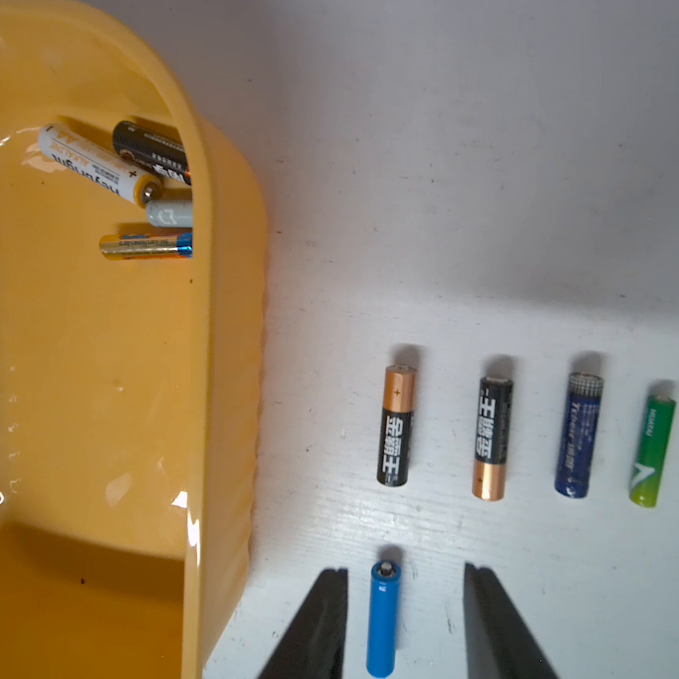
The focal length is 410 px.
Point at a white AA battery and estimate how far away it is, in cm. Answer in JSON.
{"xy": [93, 163], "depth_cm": 16.7}
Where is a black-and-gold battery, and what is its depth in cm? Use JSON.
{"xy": [397, 375], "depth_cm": 16.8}
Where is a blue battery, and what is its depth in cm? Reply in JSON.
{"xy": [385, 573], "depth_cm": 18.7}
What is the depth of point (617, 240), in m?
0.162
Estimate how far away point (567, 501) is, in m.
0.181
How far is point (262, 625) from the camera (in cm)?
20.8
